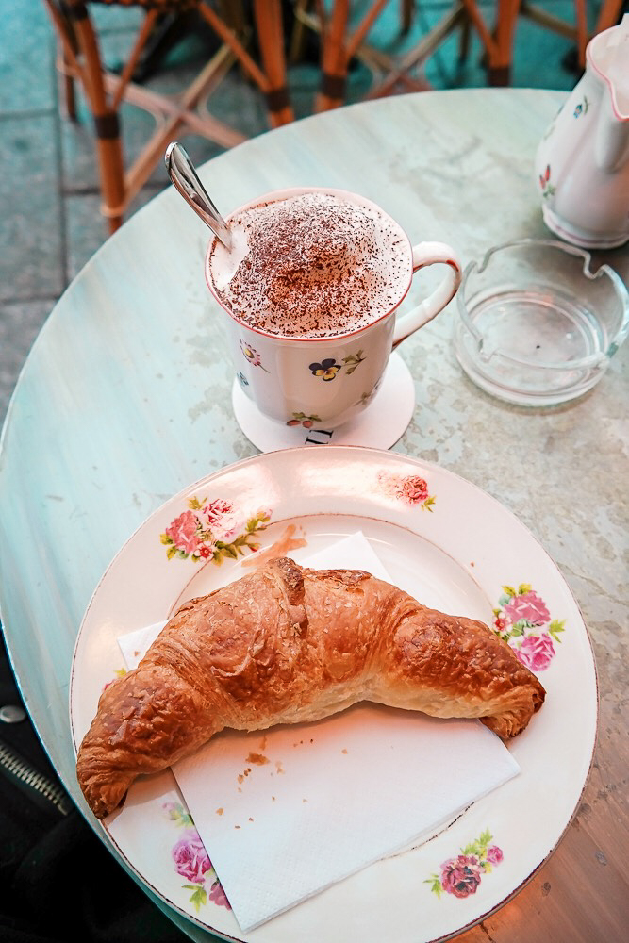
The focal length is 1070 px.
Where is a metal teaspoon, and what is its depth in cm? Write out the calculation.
Pixel: (194, 191)
Edge pixels: (167, 147), (230, 251)
Span in pixels = √((230 - 167)² + (251 - 147)²) = 122 px
Actual span ≈ 4.8 cm
Depth = focal length × actual span / span in pixels = 1070 × 4.8 / 122 = 42.1 cm
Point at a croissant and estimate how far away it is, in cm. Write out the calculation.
Pixel: (295, 670)
Edge pixels: (99, 704), (506, 644)
Span in pixels = √((506 - 99)² + (704 - 644)²) = 411 px
Actual span ≈ 16.0 cm
Depth = focal length × actual span / span in pixels = 1070 × 16.0 / 411 = 41.7 cm
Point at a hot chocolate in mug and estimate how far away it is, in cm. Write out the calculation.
Pixel: (319, 299)
Edge pixels: (279, 421), (353, 193)
Span in pixels = √((353 - 279)² + (421 - 193)²) = 240 px
Actual span ≈ 9.7 cm
Depth = focal length × actual span / span in pixels = 1070 × 9.7 / 240 = 43.2 cm
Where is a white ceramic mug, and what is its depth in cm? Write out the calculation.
Pixel: (330, 358)
Edge pixels: (253, 400), (453, 249)
Span in pixels = √((453 - 253)² + (400 - 249)²) = 251 px
Actual span ≈ 10.6 cm
Depth = focal length × actual span / span in pixels = 1070 × 10.6 / 251 = 45.2 cm
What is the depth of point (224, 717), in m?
0.412
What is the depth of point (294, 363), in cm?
43.5
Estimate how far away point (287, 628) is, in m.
0.415
